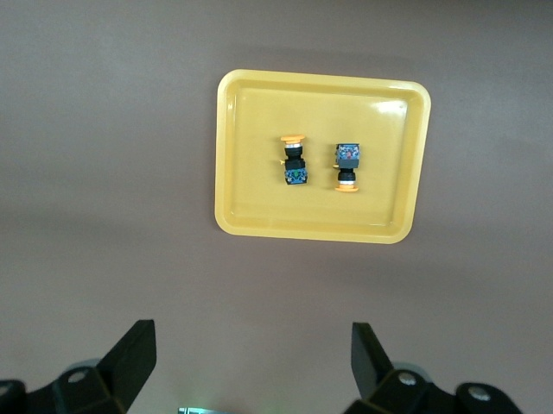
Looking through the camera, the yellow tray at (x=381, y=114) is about 54.9 centimeters away.
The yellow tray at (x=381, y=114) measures 33.6 centimeters across.
